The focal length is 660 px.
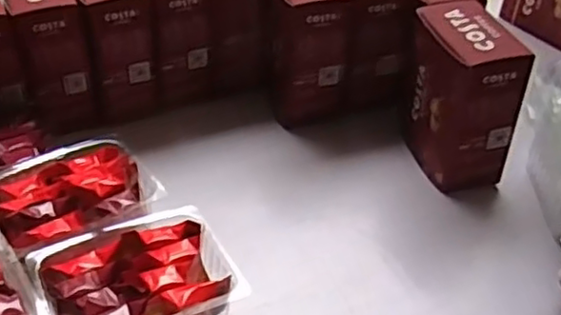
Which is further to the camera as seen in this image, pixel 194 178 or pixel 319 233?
pixel 194 178

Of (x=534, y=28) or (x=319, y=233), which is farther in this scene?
(x=534, y=28)

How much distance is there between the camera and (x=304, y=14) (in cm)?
54.4

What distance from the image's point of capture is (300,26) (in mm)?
548

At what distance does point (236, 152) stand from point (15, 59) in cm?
20.8

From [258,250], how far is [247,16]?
216 mm

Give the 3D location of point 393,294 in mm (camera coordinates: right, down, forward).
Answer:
(79, 96, 462)

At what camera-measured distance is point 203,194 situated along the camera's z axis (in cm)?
56.3

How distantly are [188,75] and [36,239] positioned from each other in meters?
0.24

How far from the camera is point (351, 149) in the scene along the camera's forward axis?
0.60 m

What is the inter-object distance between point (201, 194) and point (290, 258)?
0.368ft

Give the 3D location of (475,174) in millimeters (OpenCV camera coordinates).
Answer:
(156, 14, 543)

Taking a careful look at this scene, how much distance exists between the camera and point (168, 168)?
0.58 meters

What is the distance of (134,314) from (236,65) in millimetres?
303

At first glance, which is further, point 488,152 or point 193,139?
point 193,139

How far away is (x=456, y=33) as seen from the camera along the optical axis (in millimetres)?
504

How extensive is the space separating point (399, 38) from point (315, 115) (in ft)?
0.32

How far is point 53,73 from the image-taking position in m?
0.54

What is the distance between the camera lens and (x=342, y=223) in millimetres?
529

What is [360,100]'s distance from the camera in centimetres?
60.1

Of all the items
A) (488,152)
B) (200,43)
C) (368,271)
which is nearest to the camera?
(368,271)

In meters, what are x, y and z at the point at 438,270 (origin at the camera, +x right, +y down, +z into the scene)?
(0.114, 0.083, 0.486)

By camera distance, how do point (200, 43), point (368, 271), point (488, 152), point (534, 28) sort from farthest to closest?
1. point (534, 28)
2. point (200, 43)
3. point (488, 152)
4. point (368, 271)
